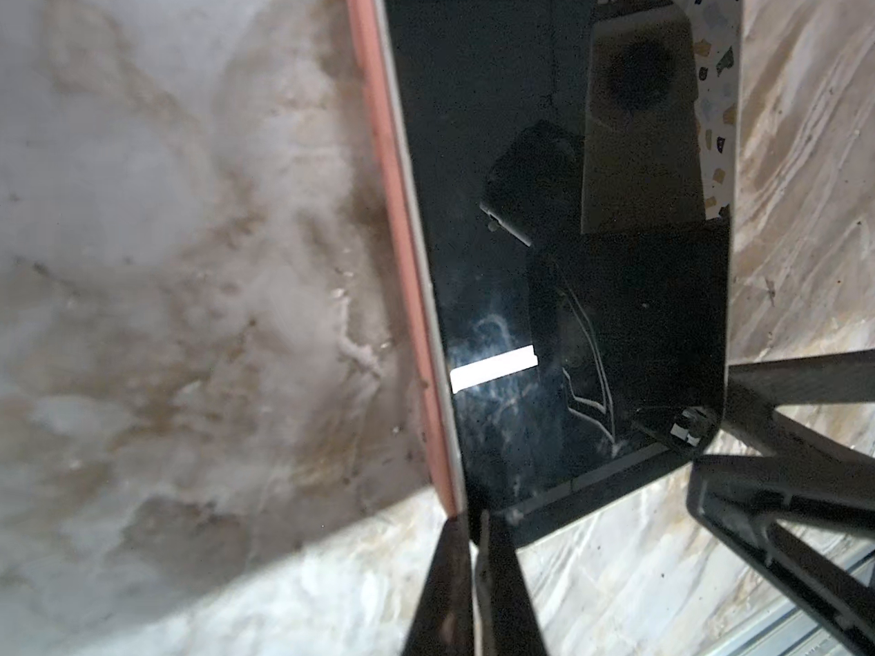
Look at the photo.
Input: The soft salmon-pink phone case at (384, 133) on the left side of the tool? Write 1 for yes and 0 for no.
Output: 1
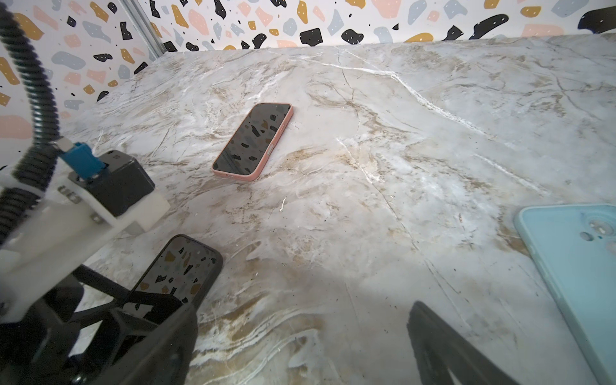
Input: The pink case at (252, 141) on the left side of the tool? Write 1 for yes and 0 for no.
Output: 1
